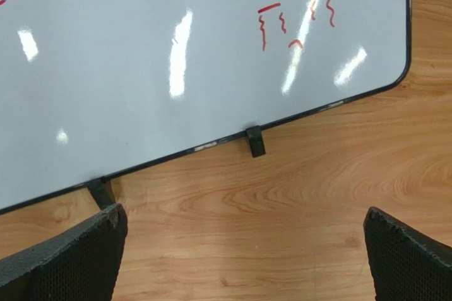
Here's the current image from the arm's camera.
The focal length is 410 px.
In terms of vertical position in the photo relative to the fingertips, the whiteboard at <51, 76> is further up.
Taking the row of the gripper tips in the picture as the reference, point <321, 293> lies below it.
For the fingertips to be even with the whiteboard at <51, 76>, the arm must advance 16 centimeters.
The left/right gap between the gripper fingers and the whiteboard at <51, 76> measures 15 centimeters left.
